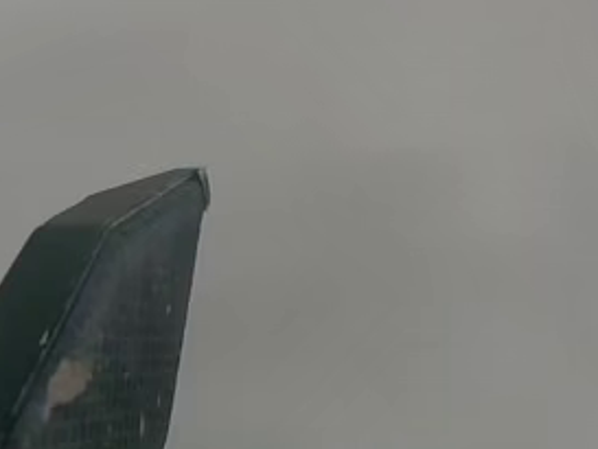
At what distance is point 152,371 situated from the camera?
0.275 ft

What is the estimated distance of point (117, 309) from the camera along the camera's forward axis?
76 millimetres

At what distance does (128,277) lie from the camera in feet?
0.26

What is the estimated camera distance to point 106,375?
7.3 cm

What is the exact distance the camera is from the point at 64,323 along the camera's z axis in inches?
2.68

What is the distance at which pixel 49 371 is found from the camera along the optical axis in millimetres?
66

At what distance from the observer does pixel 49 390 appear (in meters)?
0.07
